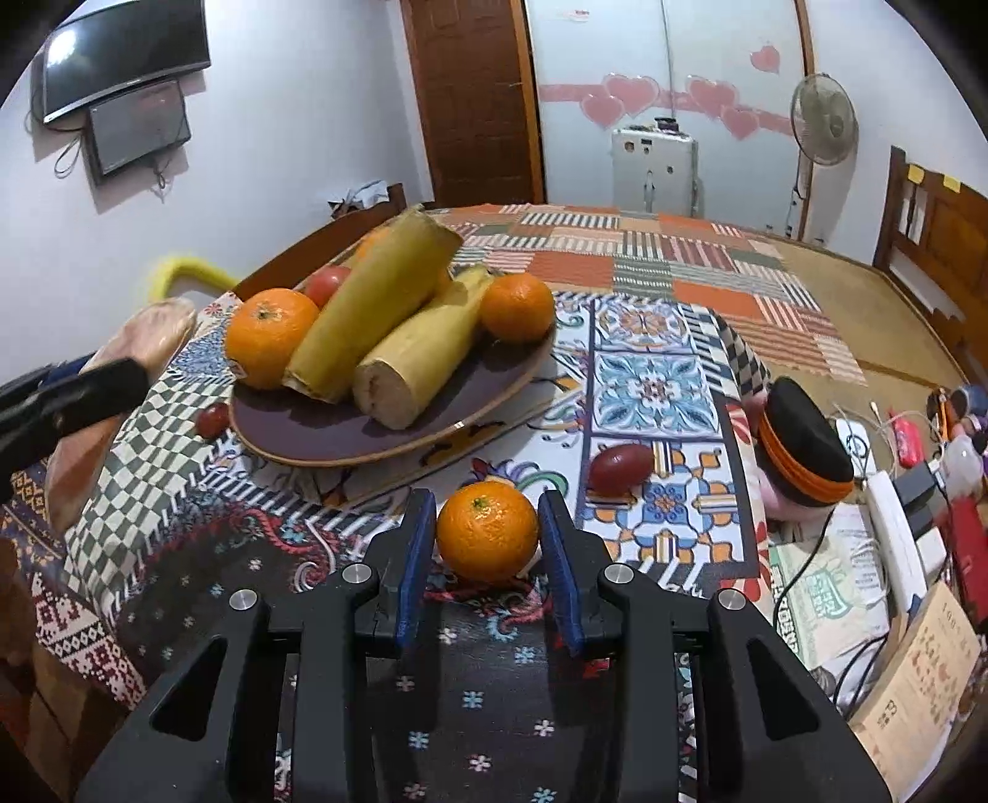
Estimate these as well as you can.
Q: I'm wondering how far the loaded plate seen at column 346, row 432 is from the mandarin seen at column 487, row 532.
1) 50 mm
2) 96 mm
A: 2)
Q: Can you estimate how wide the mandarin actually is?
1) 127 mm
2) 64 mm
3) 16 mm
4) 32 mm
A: 4)
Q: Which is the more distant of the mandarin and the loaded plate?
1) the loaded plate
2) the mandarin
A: 1)
